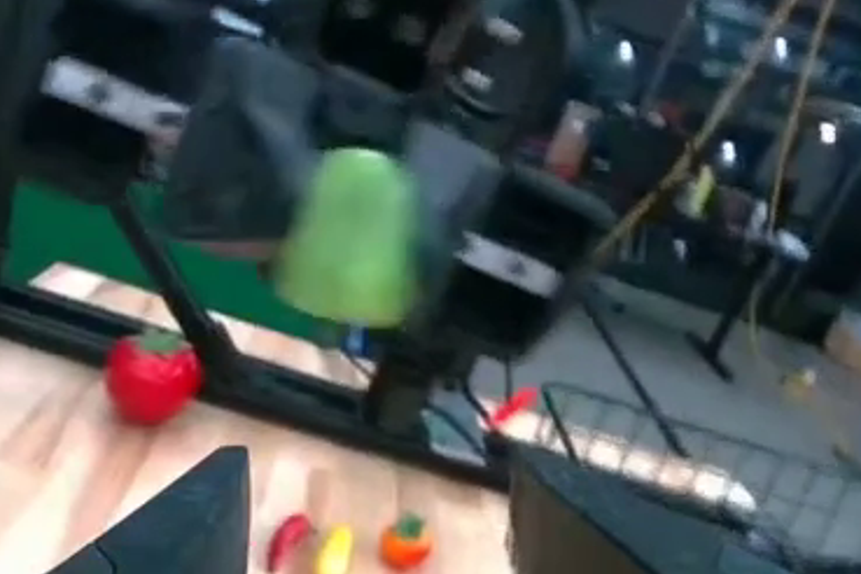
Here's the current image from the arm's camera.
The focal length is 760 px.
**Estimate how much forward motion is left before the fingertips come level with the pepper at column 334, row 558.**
Estimated 303 mm.

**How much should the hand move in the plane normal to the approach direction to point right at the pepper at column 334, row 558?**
It's 7 mm left and 225 mm down.

